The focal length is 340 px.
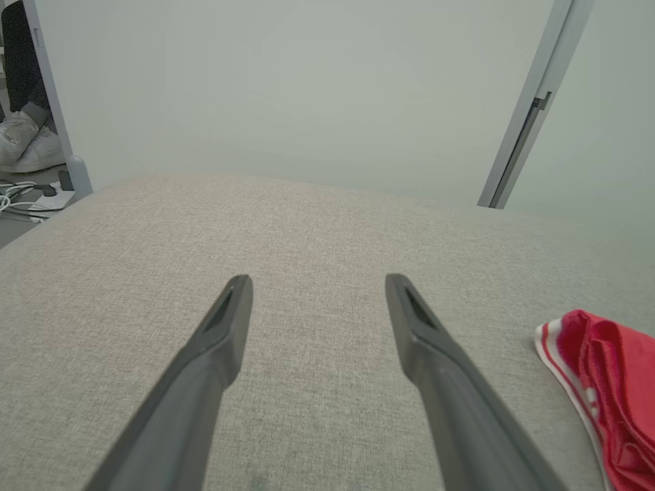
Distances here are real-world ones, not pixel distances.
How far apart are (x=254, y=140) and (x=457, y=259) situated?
52.8cm

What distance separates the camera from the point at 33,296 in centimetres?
24.3

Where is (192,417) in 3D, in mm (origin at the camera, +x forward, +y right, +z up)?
(63, -25, -32)

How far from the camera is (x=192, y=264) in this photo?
28.4 cm

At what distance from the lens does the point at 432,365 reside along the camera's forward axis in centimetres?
7.5

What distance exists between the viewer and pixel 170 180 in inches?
17.71

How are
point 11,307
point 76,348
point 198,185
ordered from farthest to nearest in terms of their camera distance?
point 198,185, point 11,307, point 76,348

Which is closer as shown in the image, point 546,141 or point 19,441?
point 19,441

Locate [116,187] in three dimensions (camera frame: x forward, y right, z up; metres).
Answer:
(0.422, -0.271, 0.075)

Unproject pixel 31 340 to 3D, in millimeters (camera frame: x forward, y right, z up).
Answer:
(211, -192, -62)

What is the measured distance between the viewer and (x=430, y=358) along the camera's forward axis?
7.6cm

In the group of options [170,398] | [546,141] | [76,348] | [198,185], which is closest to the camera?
[170,398]

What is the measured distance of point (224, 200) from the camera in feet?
1.313

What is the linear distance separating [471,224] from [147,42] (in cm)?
65.9

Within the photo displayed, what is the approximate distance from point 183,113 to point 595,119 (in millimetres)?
823

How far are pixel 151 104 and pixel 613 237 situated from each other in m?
0.819

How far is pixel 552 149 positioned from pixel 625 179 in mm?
177

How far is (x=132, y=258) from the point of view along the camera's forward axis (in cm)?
28.8

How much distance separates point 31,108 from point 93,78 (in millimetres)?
984

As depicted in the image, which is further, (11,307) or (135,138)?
(135,138)

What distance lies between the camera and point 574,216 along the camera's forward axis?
0.745m

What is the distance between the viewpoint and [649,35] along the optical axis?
55.0cm

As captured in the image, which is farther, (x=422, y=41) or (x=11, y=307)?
(x=422, y=41)
